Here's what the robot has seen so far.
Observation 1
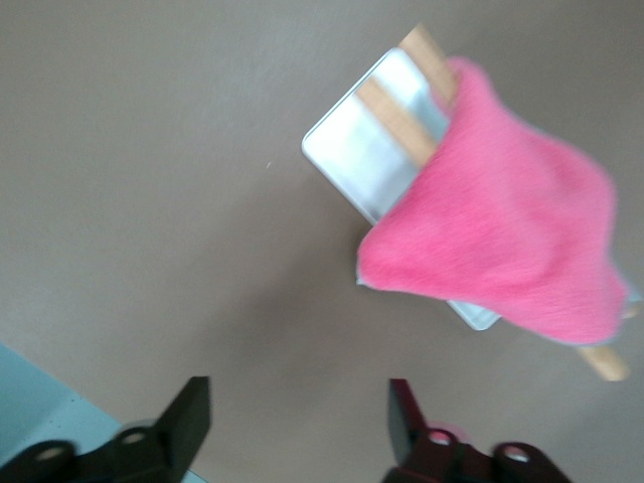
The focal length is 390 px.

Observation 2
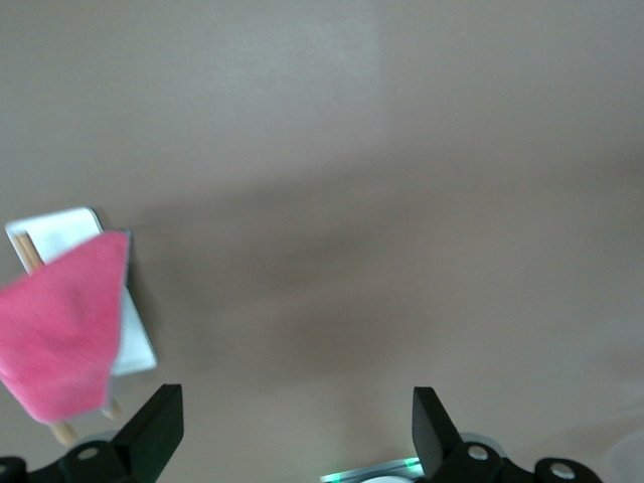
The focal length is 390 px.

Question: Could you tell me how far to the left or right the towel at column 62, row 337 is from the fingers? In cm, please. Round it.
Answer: Left by 28 cm

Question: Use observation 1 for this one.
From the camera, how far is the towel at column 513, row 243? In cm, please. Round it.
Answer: ~21 cm

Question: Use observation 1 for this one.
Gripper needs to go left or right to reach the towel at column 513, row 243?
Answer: Right

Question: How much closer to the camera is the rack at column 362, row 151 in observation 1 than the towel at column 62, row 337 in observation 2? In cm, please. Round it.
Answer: 11 cm

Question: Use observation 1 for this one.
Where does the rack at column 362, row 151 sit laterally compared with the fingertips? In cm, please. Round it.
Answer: Right by 4 cm

